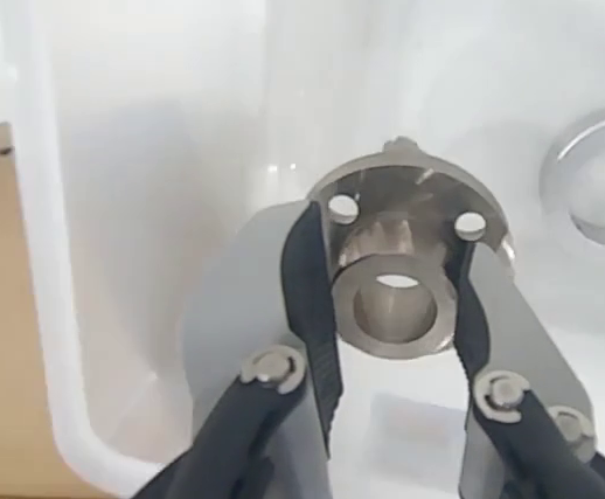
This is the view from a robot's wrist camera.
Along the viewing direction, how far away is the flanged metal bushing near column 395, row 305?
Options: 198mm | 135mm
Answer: 135mm
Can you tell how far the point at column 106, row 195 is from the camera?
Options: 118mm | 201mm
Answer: 118mm
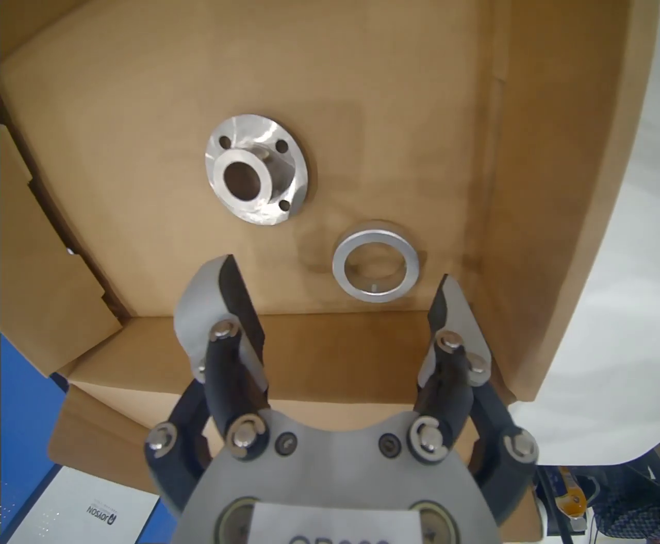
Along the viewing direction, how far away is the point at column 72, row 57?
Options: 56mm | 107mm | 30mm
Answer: 107mm
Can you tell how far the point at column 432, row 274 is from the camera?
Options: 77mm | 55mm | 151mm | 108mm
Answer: 151mm
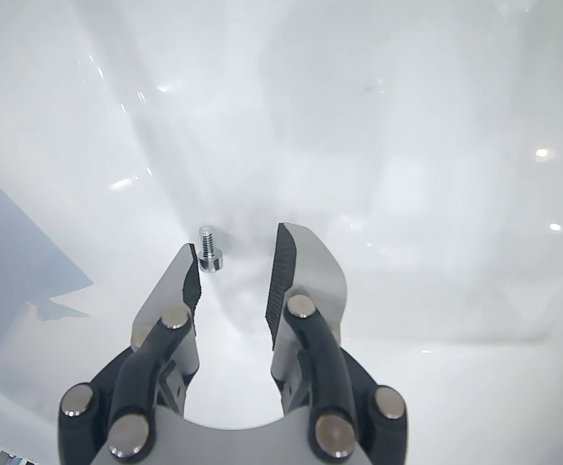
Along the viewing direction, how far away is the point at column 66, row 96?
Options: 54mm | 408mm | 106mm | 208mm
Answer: 106mm
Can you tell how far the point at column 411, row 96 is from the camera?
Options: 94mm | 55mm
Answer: 94mm
